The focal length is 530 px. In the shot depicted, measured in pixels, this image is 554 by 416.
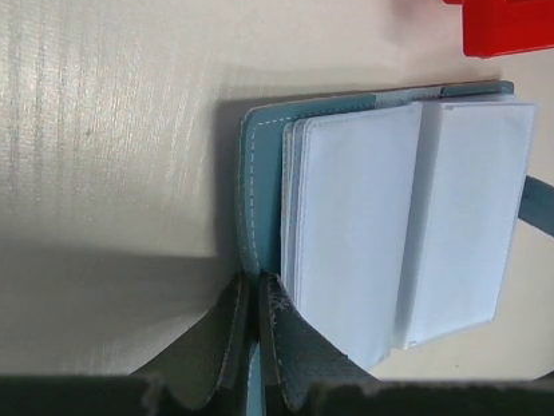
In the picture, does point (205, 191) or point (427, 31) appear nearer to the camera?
point (205, 191)

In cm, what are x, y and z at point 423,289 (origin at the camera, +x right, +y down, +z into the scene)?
(4.7, 2.7, 17.1)

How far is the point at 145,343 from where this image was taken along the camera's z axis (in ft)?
0.41

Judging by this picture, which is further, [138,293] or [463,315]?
[463,315]

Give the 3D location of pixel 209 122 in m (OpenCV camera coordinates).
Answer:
(-0.015, -0.019, 0.119)

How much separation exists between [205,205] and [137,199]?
0.060 ft

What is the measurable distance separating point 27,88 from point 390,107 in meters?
0.09

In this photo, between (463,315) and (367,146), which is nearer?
(367,146)

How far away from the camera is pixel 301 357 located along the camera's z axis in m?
0.09

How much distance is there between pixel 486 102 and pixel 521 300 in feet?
0.48

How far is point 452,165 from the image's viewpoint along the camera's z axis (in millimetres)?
164

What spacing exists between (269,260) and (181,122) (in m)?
0.04

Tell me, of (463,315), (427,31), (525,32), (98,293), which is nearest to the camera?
(98,293)

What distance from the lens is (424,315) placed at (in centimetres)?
17.5

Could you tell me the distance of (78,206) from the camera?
104mm

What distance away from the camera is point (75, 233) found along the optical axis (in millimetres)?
105

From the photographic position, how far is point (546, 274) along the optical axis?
0.946ft

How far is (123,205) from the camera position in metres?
0.11

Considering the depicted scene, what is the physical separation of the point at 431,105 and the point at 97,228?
0.10m

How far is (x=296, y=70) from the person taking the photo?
0.13 m

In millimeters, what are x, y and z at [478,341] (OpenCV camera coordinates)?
(95, 63, 248)

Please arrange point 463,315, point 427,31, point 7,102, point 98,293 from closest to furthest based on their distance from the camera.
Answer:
point 7,102 < point 98,293 < point 427,31 < point 463,315

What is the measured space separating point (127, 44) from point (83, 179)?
0.091 ft
